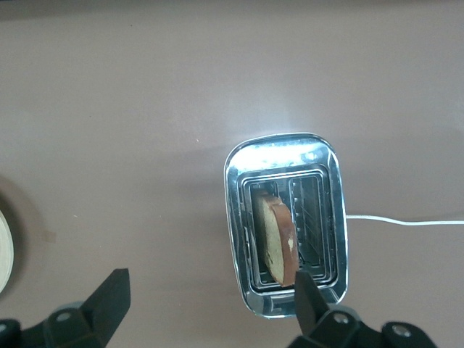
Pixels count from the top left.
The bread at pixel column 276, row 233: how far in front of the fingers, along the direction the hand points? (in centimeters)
16.2 centimeters
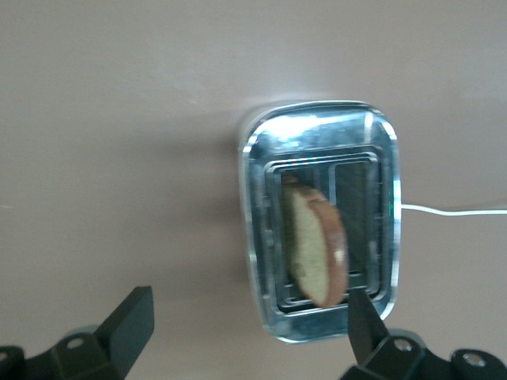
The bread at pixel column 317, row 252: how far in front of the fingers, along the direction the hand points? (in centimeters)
12.0 centimeters
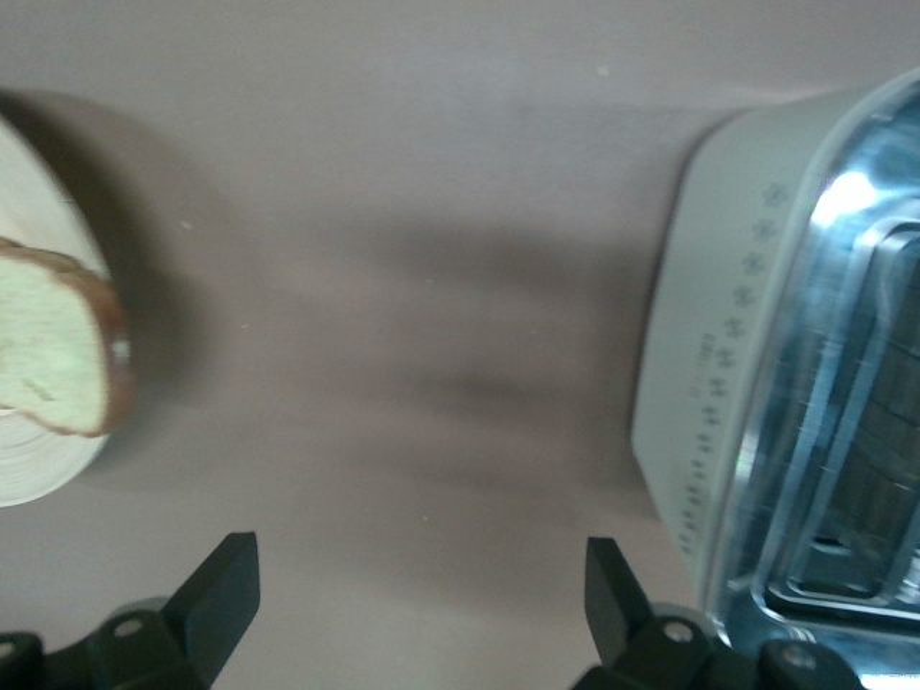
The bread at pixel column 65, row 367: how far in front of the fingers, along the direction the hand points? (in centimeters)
20.0 centimeters
